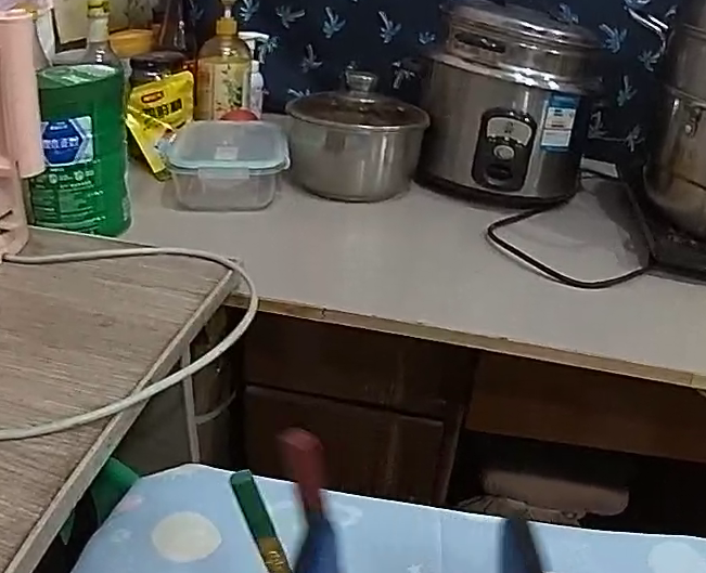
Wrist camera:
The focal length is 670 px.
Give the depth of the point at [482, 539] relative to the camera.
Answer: Approximately 0.430 m
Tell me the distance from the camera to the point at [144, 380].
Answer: Approximately 0.463 m
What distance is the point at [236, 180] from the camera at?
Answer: Approximately 0.765 m
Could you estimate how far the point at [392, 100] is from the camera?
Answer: Approximately 0.858 m
